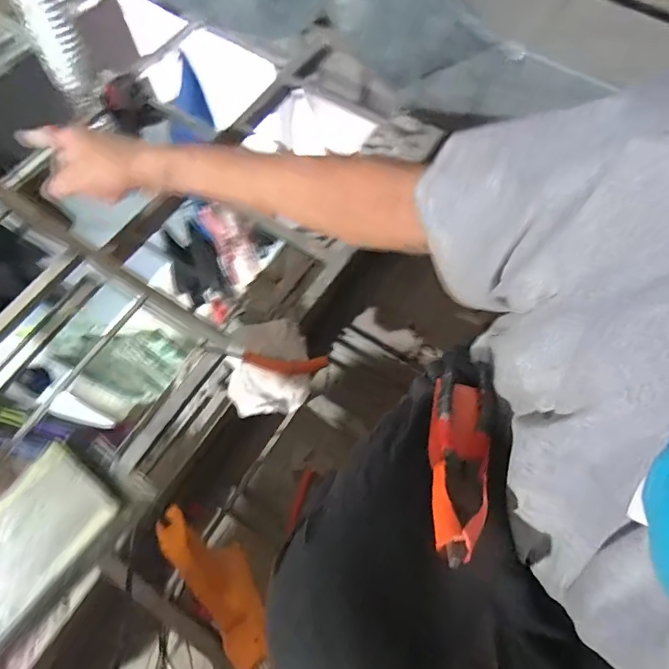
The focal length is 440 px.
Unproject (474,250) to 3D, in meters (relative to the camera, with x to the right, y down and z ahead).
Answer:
(0.097, -0.058, 0.309)

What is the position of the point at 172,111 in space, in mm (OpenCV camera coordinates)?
(-531, -727, 1414)

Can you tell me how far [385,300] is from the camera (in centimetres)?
115.8

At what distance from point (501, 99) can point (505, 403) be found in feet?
1.40

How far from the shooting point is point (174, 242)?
1.62 m

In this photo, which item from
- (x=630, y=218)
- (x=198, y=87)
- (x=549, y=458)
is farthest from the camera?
(x=198, y=87)

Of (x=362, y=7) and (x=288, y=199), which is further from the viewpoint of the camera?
(x=362, y=7)

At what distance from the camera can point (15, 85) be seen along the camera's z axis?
1.60m

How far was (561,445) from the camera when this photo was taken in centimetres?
27.0

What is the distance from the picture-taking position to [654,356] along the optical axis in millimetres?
198

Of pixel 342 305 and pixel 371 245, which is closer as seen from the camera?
pixel 371 245

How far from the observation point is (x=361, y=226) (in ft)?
1.36

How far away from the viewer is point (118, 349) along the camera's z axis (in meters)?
1.36

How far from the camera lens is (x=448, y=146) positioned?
12.88 inches

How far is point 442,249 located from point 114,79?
1.57 metres

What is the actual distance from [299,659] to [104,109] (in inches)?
67.14

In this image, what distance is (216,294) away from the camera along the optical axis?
183.9 cm

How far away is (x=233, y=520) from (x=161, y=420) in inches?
12.28

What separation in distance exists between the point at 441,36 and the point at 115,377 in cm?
146.9

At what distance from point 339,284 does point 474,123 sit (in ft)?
1.84

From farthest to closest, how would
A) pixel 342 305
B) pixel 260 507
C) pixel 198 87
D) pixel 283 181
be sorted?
pixel 198 87
pixel 342 305
pixel 260 507
pixel 283 181

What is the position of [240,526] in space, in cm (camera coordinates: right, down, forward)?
(-19.9, 40.3, 90.8)

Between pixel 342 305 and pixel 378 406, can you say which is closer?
pixel 378 406
